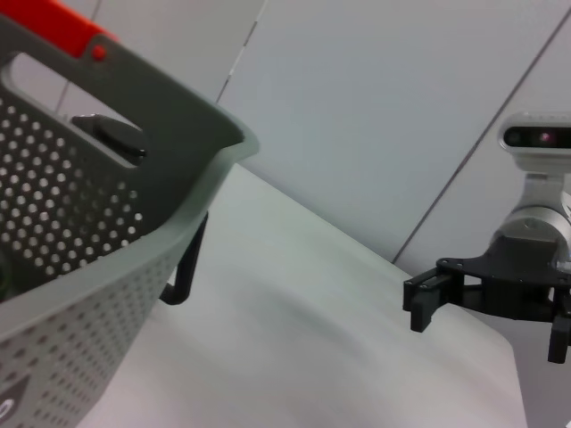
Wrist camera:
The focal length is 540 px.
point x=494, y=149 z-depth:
802 millimeters.
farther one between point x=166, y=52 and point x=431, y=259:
Point x=431, y=259.
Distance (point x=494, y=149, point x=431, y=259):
194 millimeters.
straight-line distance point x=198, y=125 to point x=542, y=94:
622 millimeters.
